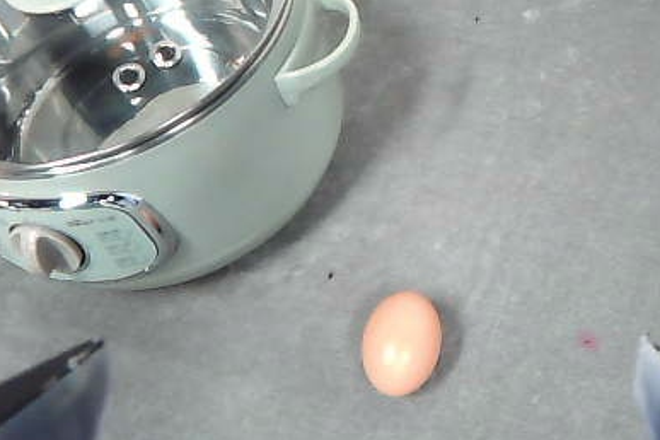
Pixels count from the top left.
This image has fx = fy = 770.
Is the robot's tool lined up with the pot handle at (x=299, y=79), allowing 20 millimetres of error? Nope
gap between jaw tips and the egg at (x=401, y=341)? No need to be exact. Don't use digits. Two hundred seventy-three millimetres
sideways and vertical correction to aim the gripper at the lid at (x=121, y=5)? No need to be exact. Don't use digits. Left one hundred seventy-seven millimetres / up fifteen millimetres
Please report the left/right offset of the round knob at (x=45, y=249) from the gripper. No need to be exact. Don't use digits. Left one hundred eighty-one millimetres
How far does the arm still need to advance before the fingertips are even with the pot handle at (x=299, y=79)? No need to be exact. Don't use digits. Two hundred ninety-one millimetres
